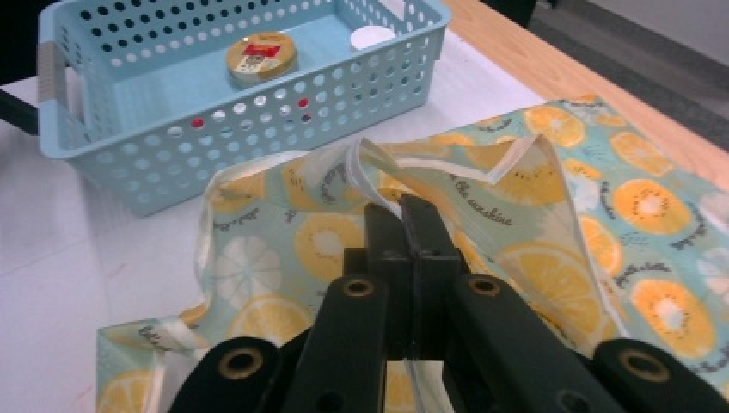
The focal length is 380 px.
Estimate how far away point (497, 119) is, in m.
0.324
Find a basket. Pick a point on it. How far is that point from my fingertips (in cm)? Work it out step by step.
Where the fingertips would meet: pixel (393, 228), depth ≈ 11.2 cm
Basket: pixel (165, 124), depth ≈ 23.5 cm
Ahead = object depth - fingertip depth = 23.5 - 11.2 = 12.3 cm
Right of the fingertips ≈ -13.4 cm
Down from the fingertips ≈ -5.8 cm
Distance = √(ahead² + right² + down²) = √(12.3² + (-13.4)² + (-5.8)²) = 19.1 cm
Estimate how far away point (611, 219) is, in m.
0.267
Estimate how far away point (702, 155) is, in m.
0.331
